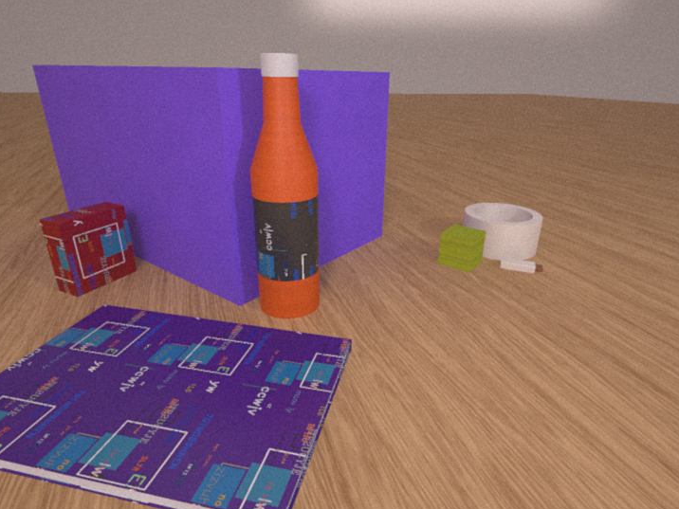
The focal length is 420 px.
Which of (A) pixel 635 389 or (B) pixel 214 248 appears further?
(B) pixel 214 248

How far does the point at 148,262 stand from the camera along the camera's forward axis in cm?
52.8

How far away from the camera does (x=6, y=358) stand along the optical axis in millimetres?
353

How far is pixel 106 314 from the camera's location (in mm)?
396

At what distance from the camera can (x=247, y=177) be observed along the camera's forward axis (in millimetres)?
396

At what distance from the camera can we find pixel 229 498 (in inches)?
8.89

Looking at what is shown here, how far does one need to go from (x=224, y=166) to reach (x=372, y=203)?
24.6 centimetres

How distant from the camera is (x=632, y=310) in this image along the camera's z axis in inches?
16.70

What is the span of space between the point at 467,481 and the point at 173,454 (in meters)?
0.173

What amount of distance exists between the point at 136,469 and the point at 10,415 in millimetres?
106

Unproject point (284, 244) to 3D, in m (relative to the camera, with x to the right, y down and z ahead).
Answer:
(-0.049, -0.009, 0.378)

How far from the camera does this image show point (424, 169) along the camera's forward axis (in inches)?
41.63

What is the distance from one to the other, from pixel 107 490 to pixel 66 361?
5.17 inches

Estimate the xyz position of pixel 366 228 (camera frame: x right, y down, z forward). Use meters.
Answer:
(0.037, -0.035, 0.580)

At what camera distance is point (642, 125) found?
6.966 feet

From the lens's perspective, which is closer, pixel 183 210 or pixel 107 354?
pixel 107 354

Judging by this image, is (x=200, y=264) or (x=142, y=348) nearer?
(x=142, y=348)

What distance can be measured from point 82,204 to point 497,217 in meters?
0.582

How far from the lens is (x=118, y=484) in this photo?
0.767 feet

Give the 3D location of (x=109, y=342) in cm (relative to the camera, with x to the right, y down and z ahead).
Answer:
(-18.8, 7.2, 35.5)

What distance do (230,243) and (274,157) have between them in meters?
0.100
